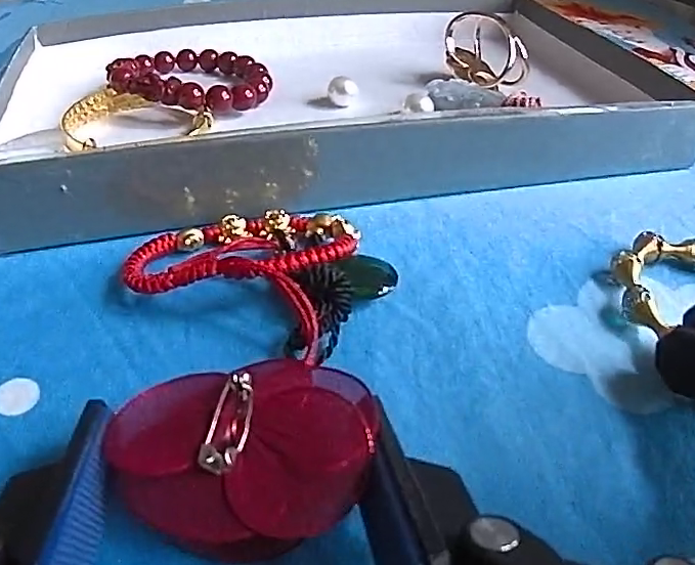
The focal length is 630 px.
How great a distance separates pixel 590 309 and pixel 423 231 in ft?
0.196

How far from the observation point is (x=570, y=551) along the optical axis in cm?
11.8

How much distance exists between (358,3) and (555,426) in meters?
0.275

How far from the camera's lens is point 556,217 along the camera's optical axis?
217mm

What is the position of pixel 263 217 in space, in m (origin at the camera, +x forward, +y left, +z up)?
(0.202, 0.027, 0.021)

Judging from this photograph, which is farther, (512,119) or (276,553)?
(512,119)

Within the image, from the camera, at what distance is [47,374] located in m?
0.145

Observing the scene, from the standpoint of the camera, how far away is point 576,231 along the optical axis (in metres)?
0.211

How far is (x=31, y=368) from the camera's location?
146 millimetres

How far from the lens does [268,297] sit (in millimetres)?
176

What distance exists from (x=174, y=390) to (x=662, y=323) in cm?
13.7

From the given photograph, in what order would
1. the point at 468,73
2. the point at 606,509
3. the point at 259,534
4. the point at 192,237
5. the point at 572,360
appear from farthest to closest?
the point at 468,73 > the point at 192,237 > the point at 572,360 > the point at 606,509 > the point at 259,534

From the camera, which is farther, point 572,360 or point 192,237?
point 192,237

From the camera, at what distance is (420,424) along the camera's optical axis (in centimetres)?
14.4

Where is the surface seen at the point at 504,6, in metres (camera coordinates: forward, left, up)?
(0.364, -0.104, 0.170)

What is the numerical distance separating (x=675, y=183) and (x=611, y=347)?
0.120 meters

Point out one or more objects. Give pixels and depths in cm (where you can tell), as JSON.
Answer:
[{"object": "red bead bracelet", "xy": [191, 81]}, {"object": "red petal brooch", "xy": [243, 460], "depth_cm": 10.2}, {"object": "gold bangle", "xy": [104, 112]}, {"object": "grey tray", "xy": [340, 173], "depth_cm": 20.1}, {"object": "red cord bracelet", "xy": [248, 255]}]

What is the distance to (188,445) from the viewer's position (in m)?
0.104
